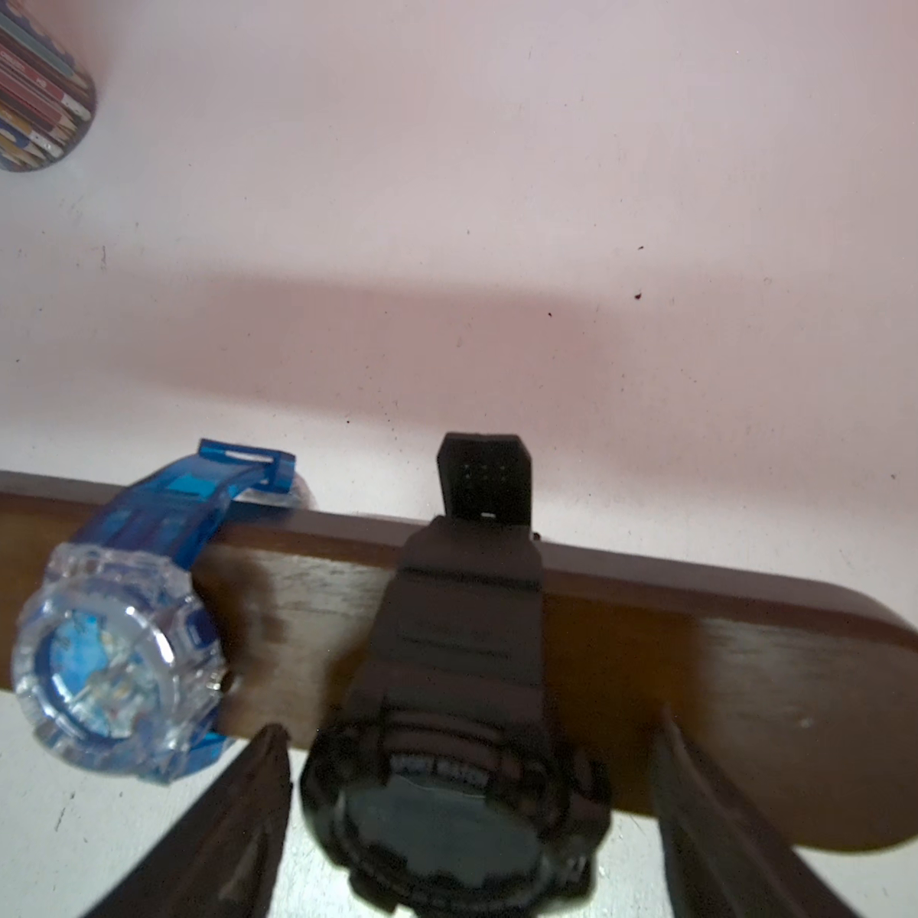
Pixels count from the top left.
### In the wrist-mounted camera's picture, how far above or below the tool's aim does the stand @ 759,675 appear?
Up by 0.015 m

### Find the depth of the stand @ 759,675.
0.091 m

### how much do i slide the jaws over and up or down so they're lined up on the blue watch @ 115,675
Left by 0.066 m, up by 0.014 m

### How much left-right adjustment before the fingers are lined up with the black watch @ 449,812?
Left by 0.004 m

